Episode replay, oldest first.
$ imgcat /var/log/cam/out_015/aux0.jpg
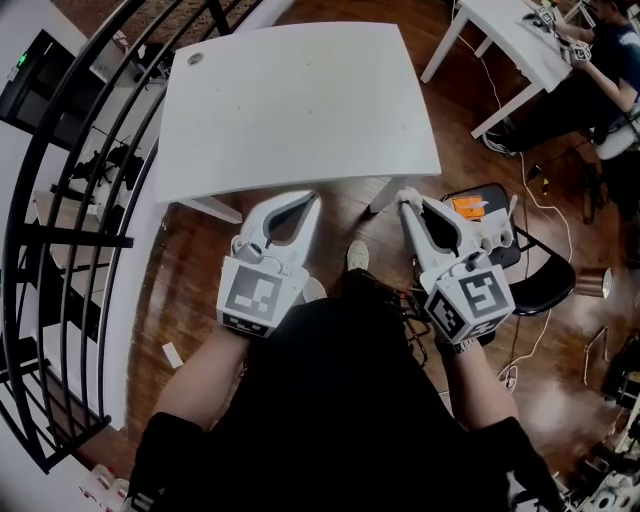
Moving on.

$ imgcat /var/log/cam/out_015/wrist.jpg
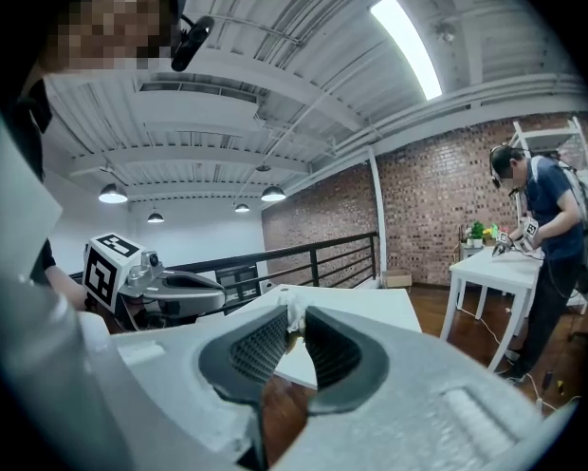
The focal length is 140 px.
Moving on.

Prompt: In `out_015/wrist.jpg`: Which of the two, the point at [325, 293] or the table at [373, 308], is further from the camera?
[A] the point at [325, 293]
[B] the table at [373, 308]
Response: [A] the point at [325, 293]

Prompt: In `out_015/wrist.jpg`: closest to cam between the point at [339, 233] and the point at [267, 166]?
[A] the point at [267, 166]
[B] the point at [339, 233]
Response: [A] the point at [267, 166]

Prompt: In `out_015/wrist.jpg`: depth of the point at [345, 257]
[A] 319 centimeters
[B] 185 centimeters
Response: [A] 319 centimeters

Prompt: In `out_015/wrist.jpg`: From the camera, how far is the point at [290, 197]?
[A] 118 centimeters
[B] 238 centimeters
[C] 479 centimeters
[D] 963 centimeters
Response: [C] 479 centimeters

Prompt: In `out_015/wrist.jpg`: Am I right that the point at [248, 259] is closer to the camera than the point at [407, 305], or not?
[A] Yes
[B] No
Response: [B] No

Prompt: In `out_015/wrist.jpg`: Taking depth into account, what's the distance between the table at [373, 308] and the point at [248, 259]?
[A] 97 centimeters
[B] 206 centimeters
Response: [A] 97 centimeters

